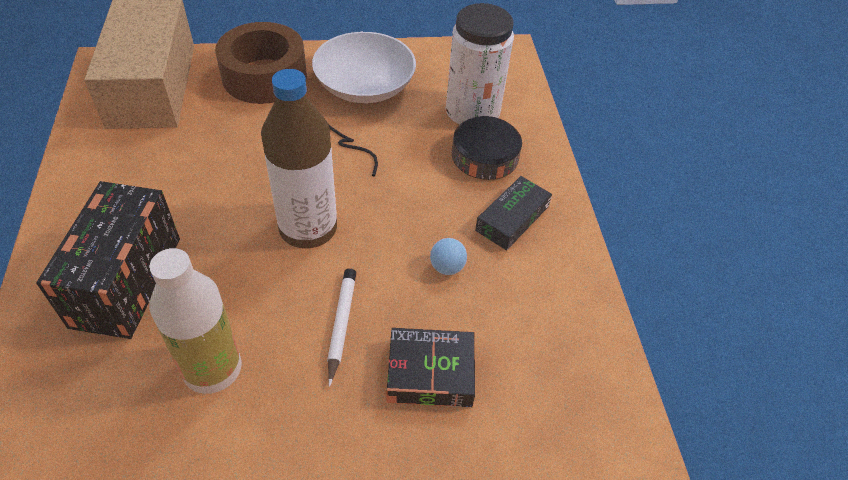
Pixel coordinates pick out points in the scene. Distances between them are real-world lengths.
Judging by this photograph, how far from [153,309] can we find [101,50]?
43.8cm

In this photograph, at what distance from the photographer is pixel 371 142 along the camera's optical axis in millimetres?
868

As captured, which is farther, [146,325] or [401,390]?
[146,325]

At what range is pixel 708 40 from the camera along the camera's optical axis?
2.657m

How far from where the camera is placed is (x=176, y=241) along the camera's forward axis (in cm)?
74.7

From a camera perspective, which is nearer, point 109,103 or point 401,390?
point 401,390

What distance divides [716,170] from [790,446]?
3.035 feet

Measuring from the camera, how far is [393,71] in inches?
37.25

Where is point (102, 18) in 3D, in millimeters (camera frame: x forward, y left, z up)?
(2557, 1207, 832)

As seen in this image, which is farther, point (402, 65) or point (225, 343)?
point (402, 65)

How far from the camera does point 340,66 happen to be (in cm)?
94.7

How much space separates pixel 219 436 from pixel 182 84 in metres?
0.493

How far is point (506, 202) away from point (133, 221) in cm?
39.7

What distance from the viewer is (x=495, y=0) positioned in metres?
2.761

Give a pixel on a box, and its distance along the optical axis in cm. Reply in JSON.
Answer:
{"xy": [109, 260], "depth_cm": 63.5}

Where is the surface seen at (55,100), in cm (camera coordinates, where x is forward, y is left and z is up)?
(226.1, 122.4, 46.3)

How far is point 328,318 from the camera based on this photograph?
702 millimetres

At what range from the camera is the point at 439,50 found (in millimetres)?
996
